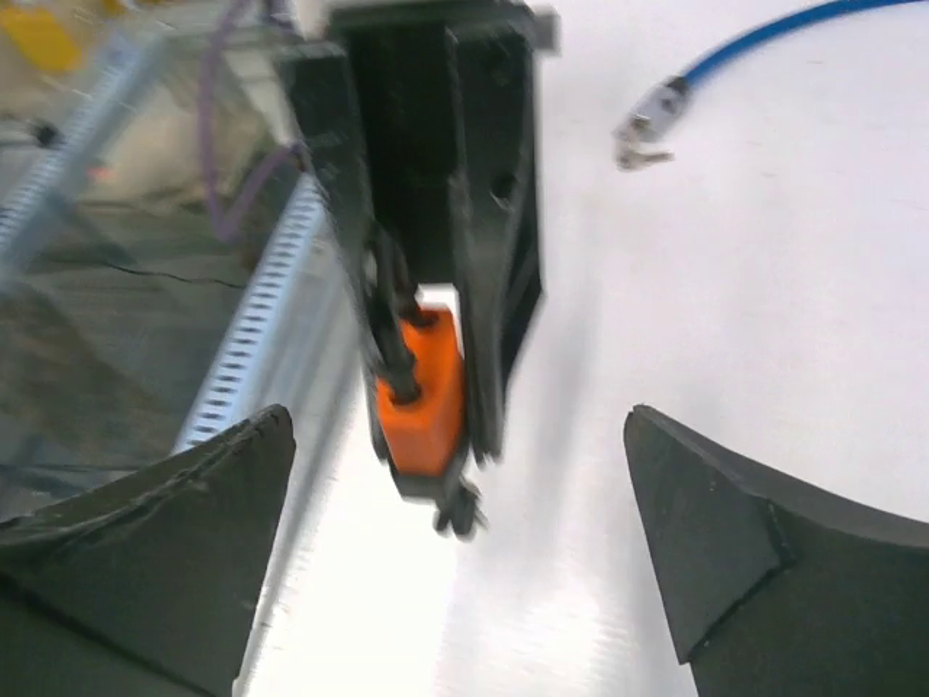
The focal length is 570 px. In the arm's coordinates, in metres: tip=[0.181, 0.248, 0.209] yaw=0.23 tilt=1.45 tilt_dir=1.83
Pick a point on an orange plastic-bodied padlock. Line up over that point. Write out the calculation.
Orange plastic-bodied padlock: pixel (421, 429)
Where the gripper would land: (463, 423)
Gap right in the picture ≈ -0.008 m
Gap up in the picture ≈ -0.006 m
Picture right, in the arm's axes = (cos(yaw), sin(yaw)) = (cos(0.23), sin(0.23)) = (0.974, 0.228)
Picture up, in the arm's axes = (-sin(yaw), cos(yaw)) = (-0.228, 0.974)
Move = gap right · picture right + gap up · picture up = -0.008 · (0.974, 0.228) + (-0.006) · (-0.228, 0.974) = (-0.006, -0.008) m
New position = tip + move = (0.181, 0.248) + (-0.006, -0.008) = (0.175, 0.240) m
Distance to move = √((-0.006)² + (-0.008)²) = 0.010 m
Lined up before the move (within 0.02 m)? 0.010 < 0.02, so yes
